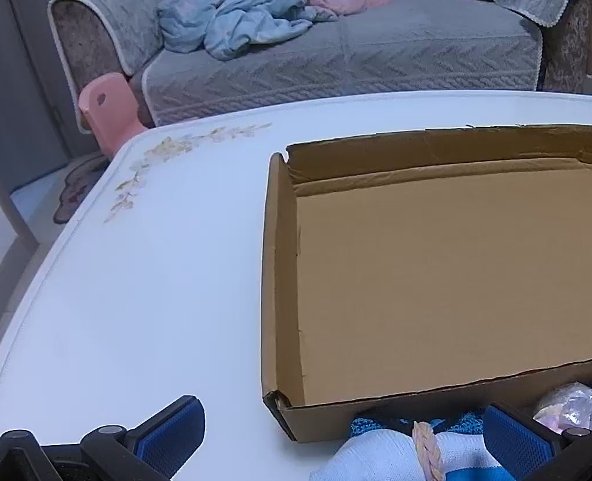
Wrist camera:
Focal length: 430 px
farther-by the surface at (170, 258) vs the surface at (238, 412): 12.0 centimeters.
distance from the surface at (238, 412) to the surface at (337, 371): 6.3 centimeters.
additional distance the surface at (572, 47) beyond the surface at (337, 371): 78.6 centimeters.
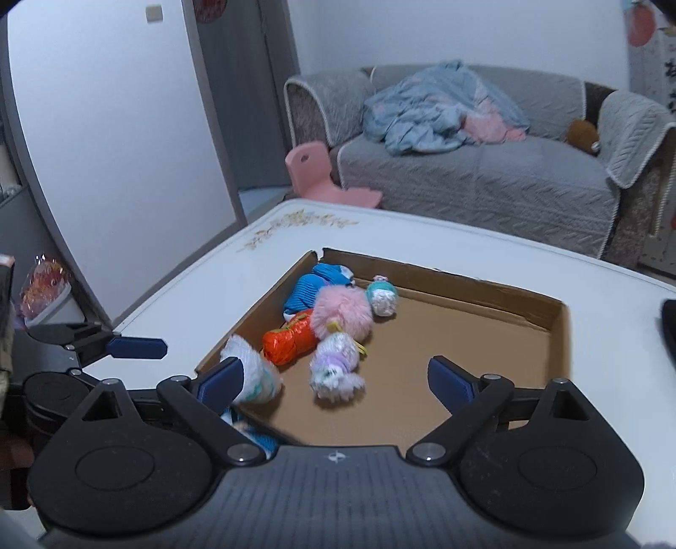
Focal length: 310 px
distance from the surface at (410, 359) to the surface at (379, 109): 130.7 centimeters.
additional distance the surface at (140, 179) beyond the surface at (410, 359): 75.9 centimeters.
